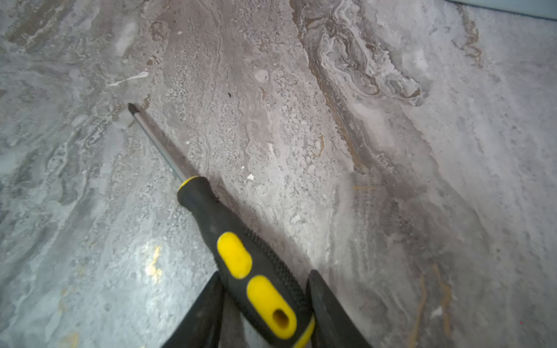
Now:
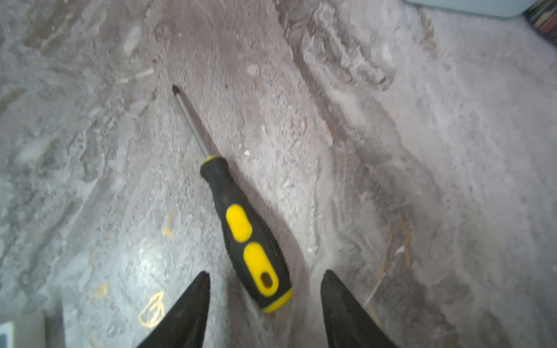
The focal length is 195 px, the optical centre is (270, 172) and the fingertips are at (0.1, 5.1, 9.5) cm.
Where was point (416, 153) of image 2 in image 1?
[457, 186]
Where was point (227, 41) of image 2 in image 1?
[233, 41]
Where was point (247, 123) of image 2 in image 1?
[252, 140]
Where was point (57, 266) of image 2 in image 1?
[22, 307]
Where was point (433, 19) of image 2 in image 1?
[477, 20]
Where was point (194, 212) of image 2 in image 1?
[185, 248]
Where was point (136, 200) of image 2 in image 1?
[118, 229]
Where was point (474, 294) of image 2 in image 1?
out of view
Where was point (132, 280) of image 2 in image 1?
[108, 331]
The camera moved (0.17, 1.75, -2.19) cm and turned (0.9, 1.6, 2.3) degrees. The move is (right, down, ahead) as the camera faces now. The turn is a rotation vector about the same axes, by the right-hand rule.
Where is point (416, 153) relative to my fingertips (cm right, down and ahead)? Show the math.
Match in image 1: (457, 186)
Lens distortion: small
With the camera's turn undone = (457, 186) rotated by (-0.9, -1.6, -2.3) degrees = (447, 181)
Shift in x = 447 - 416 = 31 px
Pixels from centre = 447 - 270 = 177 px
Depth = (focal length × move right - pixels from centre × move ahead) / shift = (195 × 0.17 - 177 × (-2.19)) / 31 = (33.15 - (-387.63)) / 31 = 420.78 / 31 = 13.6 cm
Right of the camera = (x - centre x) × depth / focal length = (416 - 270) × 13.6 / 195 = 10.2 cm
Down from the camera = (y - centre y) × depth / focal length = (153 - 172) × 13.6 / 195 = -1.3 cm
Offset = (right, down, depth) - fingertips = (10.2, -1.3, 13.6) - (0.1, 5.1, 9.5) = (10.1, -6.4, 4.1) cm
If I closed now, would that point be between the fingertips? no
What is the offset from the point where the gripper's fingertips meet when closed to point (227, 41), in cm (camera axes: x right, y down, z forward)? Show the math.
Match in image 1: (233, 41)
Lens distortion: small
With the camera's turn undone = (233, 41) rotated by (-0.9, -1.6, -2.3) degrees = (223, 46)
Shift in y = 46 - 41 = 5 px, too small to triangulate
Depth by eye ≈ 17.1 cm
Right of the camera ≈ -3.7 cm
Down from the camera ≈ -10.7 cm
Offset = (right, down, depth) - fingertips = (-3.7, -10.7, 17.1) - (0.1, 5.1, 9.5) = (-3.8, -15.8, 7.6) cm
If I closed now, would that point be between the fingertips? no
